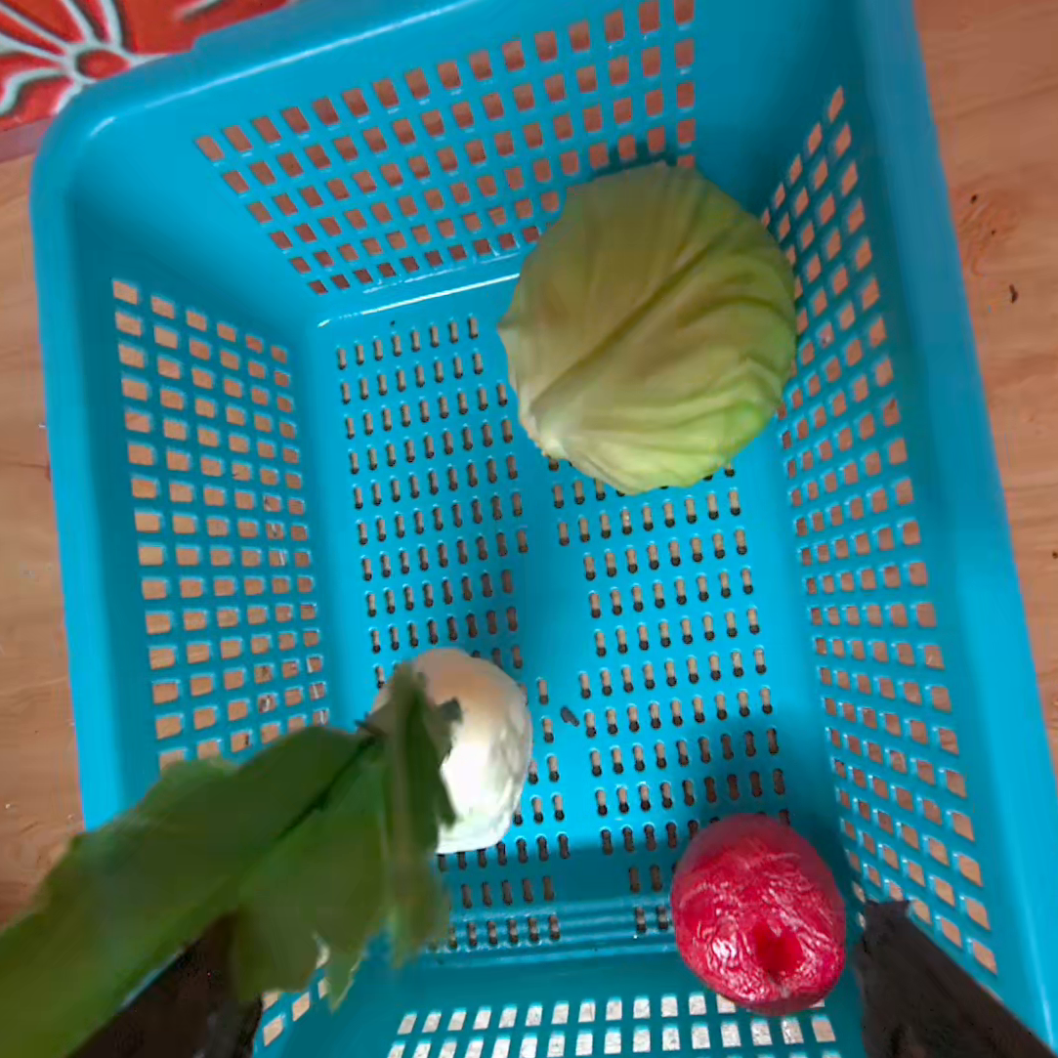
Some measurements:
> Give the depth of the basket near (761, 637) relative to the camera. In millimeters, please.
Roughly 266 mm.
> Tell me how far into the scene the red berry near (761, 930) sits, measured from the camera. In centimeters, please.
Roughly 21.7 cm.
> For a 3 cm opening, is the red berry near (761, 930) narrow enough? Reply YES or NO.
NO.
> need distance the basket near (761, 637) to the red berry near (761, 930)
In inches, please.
Roughly 3.9 in.
